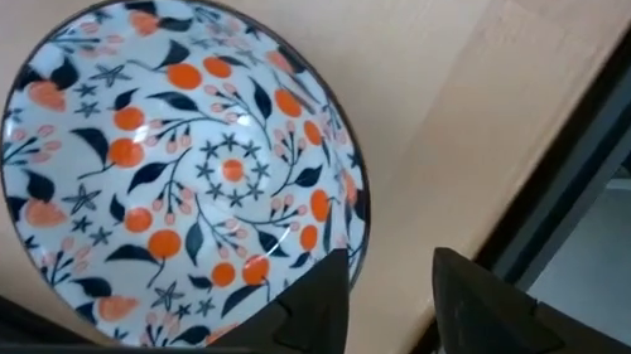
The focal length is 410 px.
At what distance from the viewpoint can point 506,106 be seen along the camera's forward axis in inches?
6.40

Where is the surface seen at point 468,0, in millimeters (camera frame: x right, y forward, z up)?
(60, 157, 68)

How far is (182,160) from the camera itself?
17.1 cm

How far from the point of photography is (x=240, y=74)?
0.149 m

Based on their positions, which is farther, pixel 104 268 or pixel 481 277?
pixel 104 268

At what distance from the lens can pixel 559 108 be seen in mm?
157

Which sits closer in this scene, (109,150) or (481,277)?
(481,277)

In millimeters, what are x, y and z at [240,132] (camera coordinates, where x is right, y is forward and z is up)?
(-30, 166, 17)

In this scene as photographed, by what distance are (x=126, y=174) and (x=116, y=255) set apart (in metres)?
0.032

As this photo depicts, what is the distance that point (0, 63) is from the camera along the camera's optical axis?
20.2 centimetres

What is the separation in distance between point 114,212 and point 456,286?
0.135 metres

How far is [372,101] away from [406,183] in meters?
0.039

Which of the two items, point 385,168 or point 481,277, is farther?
point 385,168

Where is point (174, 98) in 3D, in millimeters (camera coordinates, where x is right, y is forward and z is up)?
(-53, 158, 29)

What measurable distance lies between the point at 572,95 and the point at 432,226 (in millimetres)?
78

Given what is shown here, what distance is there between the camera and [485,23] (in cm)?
15.7

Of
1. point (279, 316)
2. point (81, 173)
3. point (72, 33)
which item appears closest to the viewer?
point (279, 316)

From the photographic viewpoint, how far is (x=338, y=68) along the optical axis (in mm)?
173

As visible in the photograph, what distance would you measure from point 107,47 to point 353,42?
3.54 inches

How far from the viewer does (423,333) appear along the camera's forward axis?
19.4cm

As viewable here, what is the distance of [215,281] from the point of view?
0.554ft

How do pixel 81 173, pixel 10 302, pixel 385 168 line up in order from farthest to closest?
1. pixel 10 302
2. pixel 385 168
3. pixel 81 173

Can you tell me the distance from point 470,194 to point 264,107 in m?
0.095
